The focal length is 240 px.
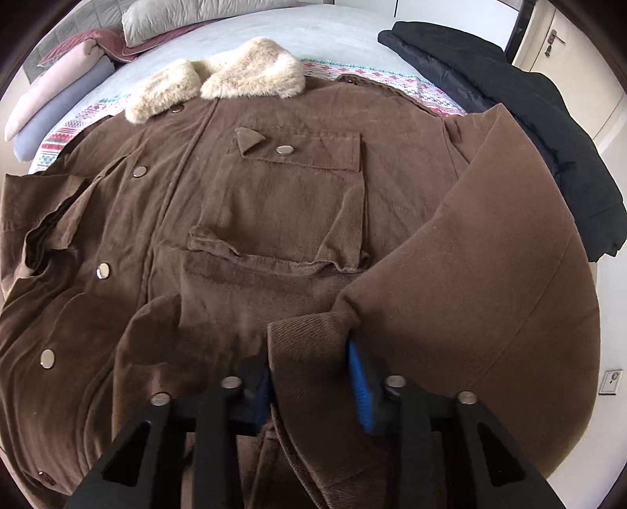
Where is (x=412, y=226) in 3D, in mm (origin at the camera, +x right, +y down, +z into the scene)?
(65, -32, 151)

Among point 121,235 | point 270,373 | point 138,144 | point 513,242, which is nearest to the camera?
point 270,373

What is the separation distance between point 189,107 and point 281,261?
0.25m

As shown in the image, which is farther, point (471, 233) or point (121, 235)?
point (121, 235)

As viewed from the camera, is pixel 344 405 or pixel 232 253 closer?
pixel 344 405

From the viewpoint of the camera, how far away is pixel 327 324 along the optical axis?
0.11 meters

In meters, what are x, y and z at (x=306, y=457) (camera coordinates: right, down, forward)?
(-0.004, 0.081, 0.084)

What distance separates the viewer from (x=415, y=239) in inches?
5.14

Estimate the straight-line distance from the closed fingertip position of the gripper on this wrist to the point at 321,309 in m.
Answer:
0.02

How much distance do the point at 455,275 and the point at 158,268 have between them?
195mm

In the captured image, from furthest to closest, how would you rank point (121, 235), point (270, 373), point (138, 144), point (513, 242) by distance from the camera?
point (138, 144) > point (121, 235) > point (513, 242) > point (270, 373)

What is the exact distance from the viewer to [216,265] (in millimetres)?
140

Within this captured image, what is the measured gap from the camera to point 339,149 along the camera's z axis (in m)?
0.18

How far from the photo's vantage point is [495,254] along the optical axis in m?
0.12

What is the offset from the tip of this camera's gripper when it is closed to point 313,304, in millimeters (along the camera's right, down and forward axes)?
(-2, -20, 2)

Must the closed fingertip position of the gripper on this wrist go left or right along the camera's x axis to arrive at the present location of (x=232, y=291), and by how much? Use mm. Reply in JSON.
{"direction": "left", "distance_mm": 49}

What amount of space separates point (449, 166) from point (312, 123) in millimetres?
131

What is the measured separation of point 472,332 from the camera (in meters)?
0.11

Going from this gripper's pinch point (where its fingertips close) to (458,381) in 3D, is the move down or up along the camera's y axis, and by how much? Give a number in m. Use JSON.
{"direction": "down", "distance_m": 0.022}

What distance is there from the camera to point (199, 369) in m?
0.12

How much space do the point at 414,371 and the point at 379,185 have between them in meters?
0.13

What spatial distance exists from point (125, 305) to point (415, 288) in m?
0.21

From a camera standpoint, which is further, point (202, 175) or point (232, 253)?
point (202, 175)

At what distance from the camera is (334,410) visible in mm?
102

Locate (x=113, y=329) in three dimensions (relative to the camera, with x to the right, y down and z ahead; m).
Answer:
(-0.164, 0.045, 0.141)

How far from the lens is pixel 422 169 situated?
0.16 meters

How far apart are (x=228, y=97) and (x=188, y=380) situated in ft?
0.95
